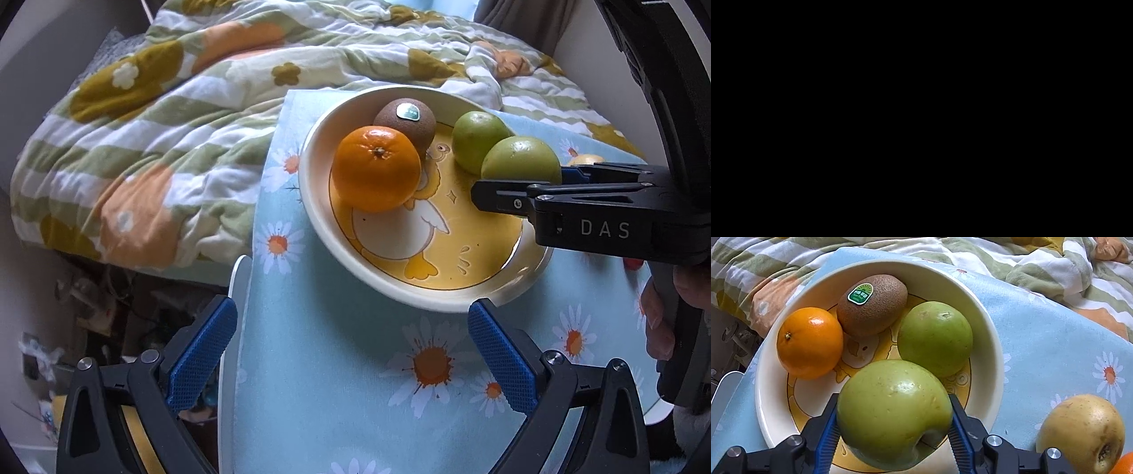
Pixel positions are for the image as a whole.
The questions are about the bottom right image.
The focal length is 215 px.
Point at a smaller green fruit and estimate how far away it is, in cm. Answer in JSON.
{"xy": [936, 339], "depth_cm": 12.8}
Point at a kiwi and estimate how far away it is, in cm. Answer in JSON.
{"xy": [873, 304], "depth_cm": 16.0}
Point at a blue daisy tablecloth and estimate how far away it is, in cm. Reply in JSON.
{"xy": [1066, 344], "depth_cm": 15.1}
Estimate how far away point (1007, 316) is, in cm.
17.6
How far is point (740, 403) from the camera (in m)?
0.191
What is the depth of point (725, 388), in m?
0.173
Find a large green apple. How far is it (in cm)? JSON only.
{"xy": [892, 414], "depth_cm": 7.8}
